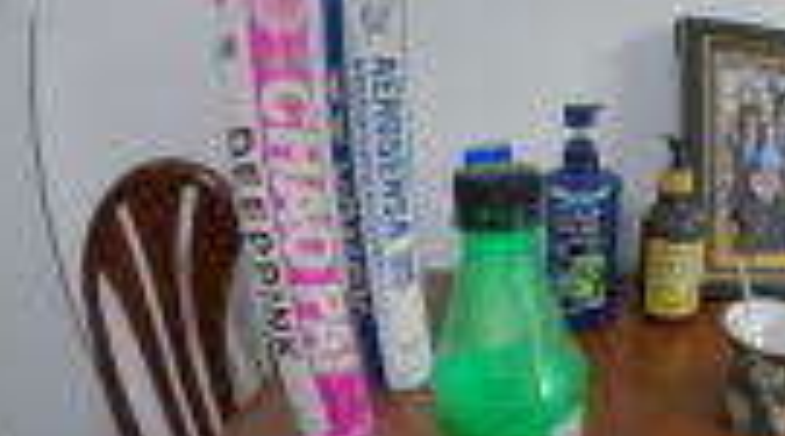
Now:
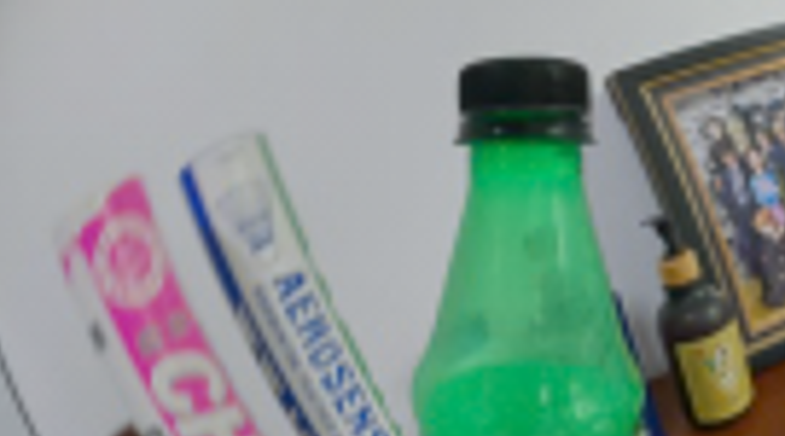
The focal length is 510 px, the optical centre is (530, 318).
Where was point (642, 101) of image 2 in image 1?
[699, 46]
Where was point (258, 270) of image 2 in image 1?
[364, 47]
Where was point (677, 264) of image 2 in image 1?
[675, 177]
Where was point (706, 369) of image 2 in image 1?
[667, 268]
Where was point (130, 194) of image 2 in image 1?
out of view
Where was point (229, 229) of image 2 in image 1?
[354, 11]
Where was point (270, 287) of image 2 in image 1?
[368, 63]
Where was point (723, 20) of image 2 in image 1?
out of view
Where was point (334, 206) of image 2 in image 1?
[413, 31]
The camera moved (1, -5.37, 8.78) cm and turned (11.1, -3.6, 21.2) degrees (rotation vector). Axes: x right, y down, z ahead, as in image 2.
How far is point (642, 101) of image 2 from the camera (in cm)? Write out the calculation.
Same point in image 1: (699, 46)
Lens distortion: too large to triangulate
Depth by eye ≈ 47.2 cm
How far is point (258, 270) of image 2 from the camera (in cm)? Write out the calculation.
Same point in image 1: (364, 47)
Lens distortion: too large to triangulate
Depth by eye ≈ 28.1 cm
